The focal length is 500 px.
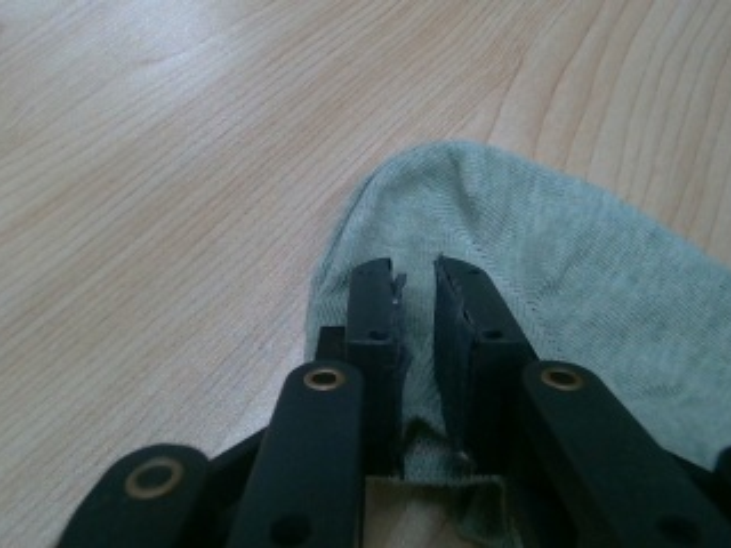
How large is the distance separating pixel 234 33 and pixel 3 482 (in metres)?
0.141

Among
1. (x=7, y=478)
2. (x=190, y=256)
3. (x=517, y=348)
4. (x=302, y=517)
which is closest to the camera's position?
(x=302, y=517)

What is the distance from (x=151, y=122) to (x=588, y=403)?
137 millimetres

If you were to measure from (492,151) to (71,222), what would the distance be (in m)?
0.109

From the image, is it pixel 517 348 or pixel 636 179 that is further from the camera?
pixel 636 179

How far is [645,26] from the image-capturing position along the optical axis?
17.4 cm

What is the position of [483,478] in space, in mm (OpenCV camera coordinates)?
(20, 35, 85)

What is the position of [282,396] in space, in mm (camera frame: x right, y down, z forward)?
(-11, 16, 64)

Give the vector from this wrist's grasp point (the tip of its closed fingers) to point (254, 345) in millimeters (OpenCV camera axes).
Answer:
(-35, 9, 1)

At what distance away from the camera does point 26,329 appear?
114 millimetres

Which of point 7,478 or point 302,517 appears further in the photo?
point 7,478

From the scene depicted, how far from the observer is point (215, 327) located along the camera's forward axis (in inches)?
4.57

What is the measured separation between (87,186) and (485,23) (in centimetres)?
13.7

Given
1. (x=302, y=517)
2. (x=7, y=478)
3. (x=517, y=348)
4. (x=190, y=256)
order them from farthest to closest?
(x=190, y=256) > (x=7, y=478) > (x=517, y=348) > (x=302, y=517)

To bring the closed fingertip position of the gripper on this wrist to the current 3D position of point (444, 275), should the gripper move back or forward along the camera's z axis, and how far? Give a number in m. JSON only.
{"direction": "back", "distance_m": 0.019}

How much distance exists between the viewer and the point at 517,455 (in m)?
0.075

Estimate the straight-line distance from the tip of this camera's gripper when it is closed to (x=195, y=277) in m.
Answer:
0.052

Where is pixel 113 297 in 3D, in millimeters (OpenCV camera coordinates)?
(-61, 6, 118)

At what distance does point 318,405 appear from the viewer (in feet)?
0.206

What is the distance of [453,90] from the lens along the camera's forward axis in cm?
15.5

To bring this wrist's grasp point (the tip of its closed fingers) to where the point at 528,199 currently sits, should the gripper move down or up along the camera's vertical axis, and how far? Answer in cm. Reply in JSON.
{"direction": "up", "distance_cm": 2.5}

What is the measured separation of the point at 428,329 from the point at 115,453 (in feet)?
0.229

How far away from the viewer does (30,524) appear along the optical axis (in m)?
0.096

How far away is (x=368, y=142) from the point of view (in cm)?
14.4

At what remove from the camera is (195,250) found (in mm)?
125

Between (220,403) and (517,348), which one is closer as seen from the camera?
(517,348)

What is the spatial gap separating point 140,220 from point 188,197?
0.044 feet
